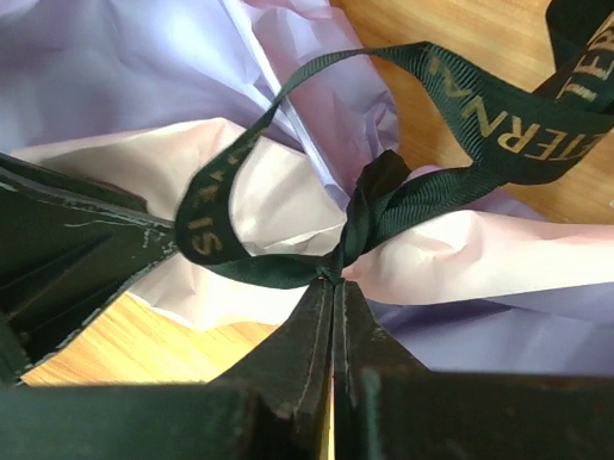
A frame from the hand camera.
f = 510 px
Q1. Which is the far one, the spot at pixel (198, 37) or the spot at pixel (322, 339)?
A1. the spot at pixel (198, 37)

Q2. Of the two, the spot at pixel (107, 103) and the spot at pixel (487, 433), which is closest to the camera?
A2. the spot at pixel (487, 433)

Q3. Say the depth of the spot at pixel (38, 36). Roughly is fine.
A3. 8 inches

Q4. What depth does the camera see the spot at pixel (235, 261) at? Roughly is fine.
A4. 7 inches

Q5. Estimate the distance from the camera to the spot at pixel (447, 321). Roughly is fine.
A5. 8 inches

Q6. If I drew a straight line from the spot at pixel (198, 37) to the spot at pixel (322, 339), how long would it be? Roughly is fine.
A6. 5 inches

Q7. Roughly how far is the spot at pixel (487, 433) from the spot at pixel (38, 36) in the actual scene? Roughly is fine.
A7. 9 inches

